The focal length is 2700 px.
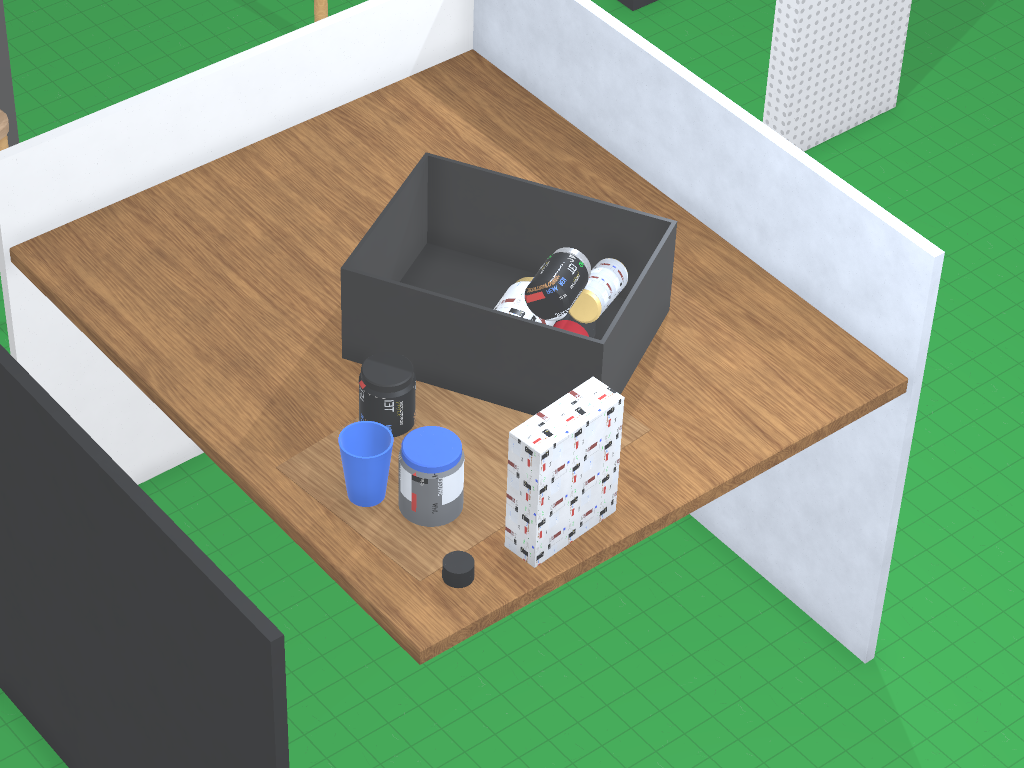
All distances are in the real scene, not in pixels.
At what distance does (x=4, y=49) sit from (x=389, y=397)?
152.0 centimetres

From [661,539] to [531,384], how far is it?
796 mm

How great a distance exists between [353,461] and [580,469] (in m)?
0.310

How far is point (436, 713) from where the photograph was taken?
4.246 metres

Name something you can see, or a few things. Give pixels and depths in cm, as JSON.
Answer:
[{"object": "can", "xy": [600, 290], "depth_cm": 389.4}]

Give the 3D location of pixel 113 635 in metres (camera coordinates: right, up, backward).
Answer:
(-0.550, -0.347, -3.732)

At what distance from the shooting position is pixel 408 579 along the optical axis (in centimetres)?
361.9

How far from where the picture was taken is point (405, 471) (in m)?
3.638

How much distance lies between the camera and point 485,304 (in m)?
4.043

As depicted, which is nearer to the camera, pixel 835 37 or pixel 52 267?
pixel 52 267

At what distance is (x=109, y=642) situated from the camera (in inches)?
147.91

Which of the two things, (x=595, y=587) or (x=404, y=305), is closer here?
(x=404, y=305)

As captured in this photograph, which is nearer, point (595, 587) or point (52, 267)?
point (52, 267)

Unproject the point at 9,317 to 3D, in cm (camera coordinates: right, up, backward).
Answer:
(-78.2, 10.4, -420.8)

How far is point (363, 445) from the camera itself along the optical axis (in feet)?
12.196

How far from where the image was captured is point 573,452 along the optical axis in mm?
3561

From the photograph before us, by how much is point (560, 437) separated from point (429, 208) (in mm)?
695

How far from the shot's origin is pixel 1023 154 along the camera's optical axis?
5.385 m
